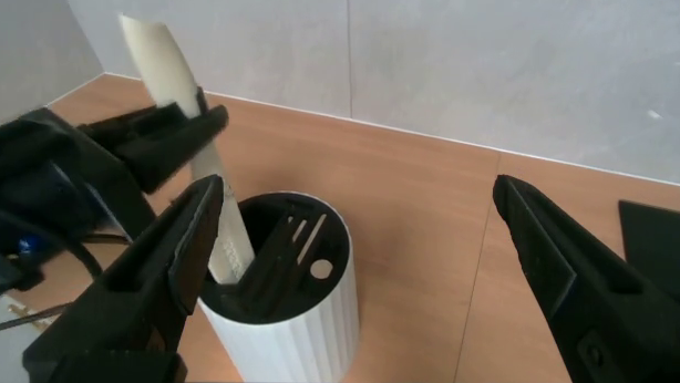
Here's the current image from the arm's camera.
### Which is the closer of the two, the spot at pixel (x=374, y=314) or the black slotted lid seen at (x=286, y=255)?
The black slotted lid seen at (x=286, y=255)

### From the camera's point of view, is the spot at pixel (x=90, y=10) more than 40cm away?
Yes

